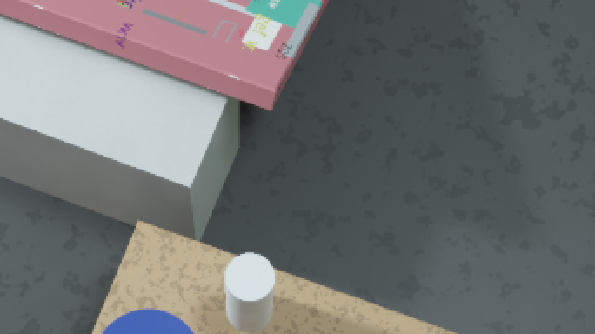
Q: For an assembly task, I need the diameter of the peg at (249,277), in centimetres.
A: 1 centimeter
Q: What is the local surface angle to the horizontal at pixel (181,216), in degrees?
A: 90 degrees
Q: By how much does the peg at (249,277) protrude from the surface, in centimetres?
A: 3 centimeters
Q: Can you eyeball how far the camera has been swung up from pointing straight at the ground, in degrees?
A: 20 degrees
